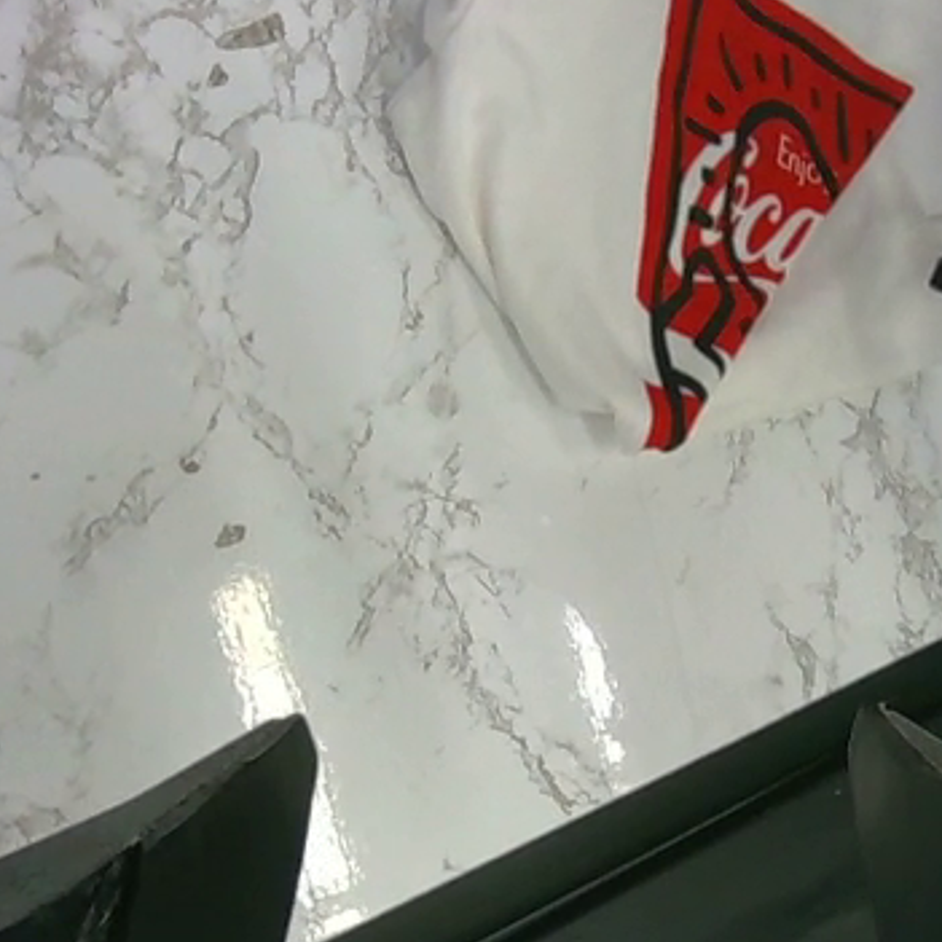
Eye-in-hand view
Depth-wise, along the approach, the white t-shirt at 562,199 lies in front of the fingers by 28 cm.
